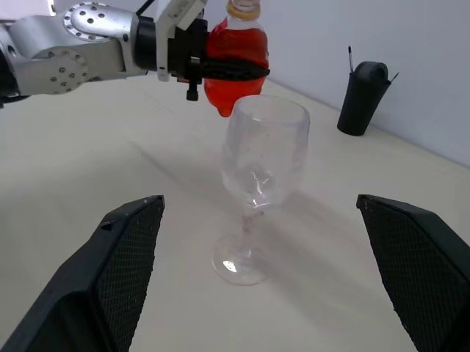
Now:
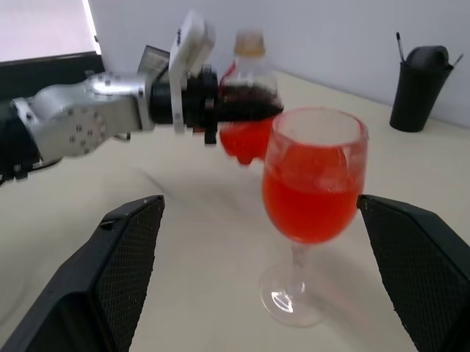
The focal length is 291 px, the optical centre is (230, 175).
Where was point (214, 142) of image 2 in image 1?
moved
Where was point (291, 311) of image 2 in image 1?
[237, 272]
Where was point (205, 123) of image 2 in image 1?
moved
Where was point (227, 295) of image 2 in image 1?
[182, 257]
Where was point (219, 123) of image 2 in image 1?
moved
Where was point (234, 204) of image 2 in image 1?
[193, 183]
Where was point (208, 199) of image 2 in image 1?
[168, 176]
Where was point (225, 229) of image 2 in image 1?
[183, 203]
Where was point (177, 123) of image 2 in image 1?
moved
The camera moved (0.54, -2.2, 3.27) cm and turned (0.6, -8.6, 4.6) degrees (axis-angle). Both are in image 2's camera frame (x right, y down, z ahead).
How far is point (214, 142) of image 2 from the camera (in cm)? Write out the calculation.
Same point in image 1: it moved, so can't triangulate
Depth ≈ 32.1 cm
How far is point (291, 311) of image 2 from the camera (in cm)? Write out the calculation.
Same point in image 1: (237, 272)
Lens distortion: small
Corrected for the turn = (237, 272) rotated by (-0.6, 8.6, -4.6) degrees = (289, 274)
Shift in y = 274 − 311 = -37 px
Pixels from centre = 274 − 175 = 99 px
Depth = (focal length × move down − pixels from centre × move ahead) / shift = (291 × (-2.2) − 99 × 3.27) / (-37) = (-640.2 − 323.73) / (-37) = -963.93 / (-37) = 26.1 cm
